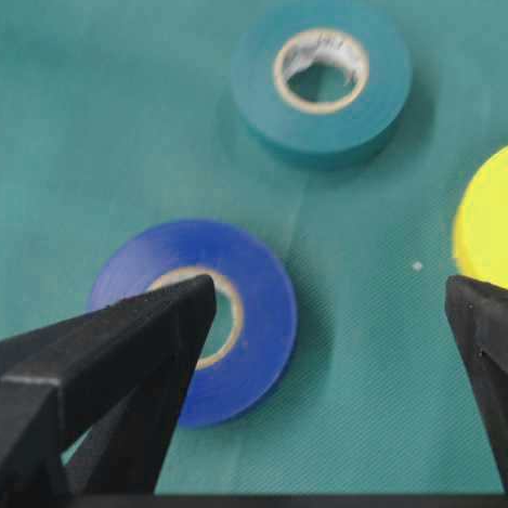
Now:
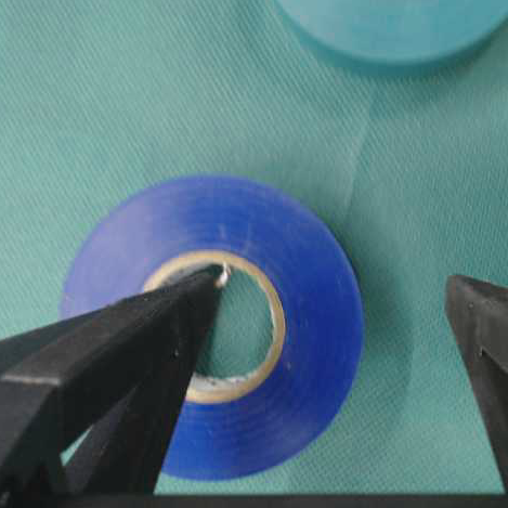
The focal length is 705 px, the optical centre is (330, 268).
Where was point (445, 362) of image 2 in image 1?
[355, 355]
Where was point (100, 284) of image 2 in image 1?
[116, 288]
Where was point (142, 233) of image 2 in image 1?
[148, 255]
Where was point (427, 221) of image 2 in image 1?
[342, 260]
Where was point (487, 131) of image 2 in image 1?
[383, 203]
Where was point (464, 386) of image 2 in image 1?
[368, 372]
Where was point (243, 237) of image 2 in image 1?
[216, 259]
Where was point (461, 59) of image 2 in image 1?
[365, 156]
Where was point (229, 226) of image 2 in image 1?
[207, 252]
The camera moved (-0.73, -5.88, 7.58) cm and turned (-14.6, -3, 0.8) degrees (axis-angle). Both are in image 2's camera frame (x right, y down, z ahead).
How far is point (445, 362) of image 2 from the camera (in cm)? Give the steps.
In image 1: (355, 355)
Lens distortion: small
Corrected for the turn = (355, 355) rotated by (14.6, 3, -0.8) degrees = (392, 174)
Parallax in y = 174 - 362 = -188 px
Pixels from centre = 174 - 268 = -94 px
Depth = (focal length * move down - pixels from centre * move ahead) / parallax = (705 * (-5.88) - (-94) * 7.58) / (-188) = (-4145.4 - (-712.52)) / (-188) = -3432.88 / (-188) = 18.3 cm
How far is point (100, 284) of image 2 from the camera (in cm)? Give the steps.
In image 1: (116, 288)
Lens distortion: small
Corrected for the turn = (116, 288) rotated by (14.6, 3, -0.8) degrees = (150, 109)
Parallax in y = 109 - 284 = -175 px
Pixels from centre = 109 - 268 = -159 px
Depth = (focal length * move down - pixels from centre * move ahead) / parallax = (705 * (-5.88) - (-159) * 7.58) / (-175) = (-4145.4 - (-1205.22)) / (-175) = -2940.18 / (-175) = 16.8 cm
